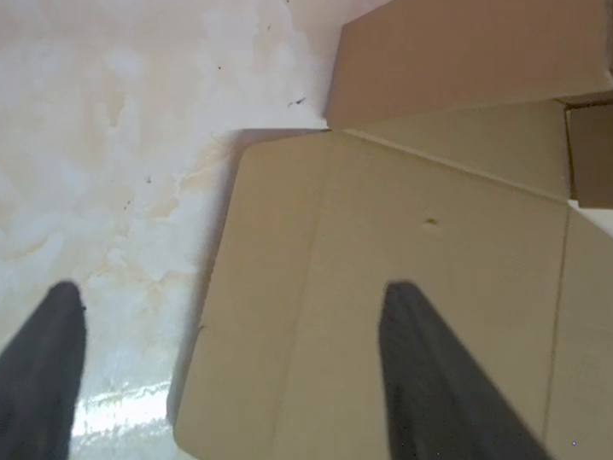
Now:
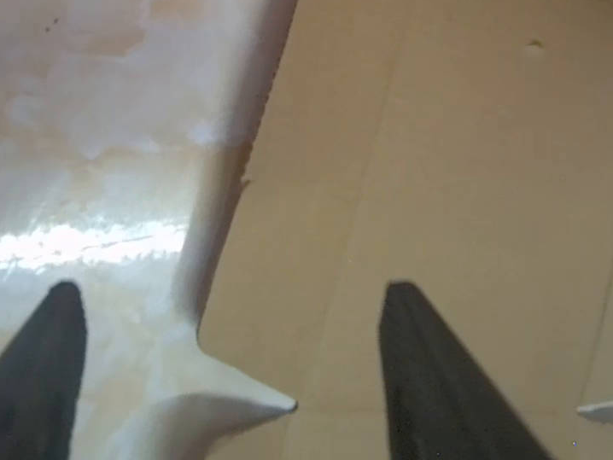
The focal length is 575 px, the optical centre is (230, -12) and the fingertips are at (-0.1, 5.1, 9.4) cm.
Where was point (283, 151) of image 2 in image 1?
[229, 307]
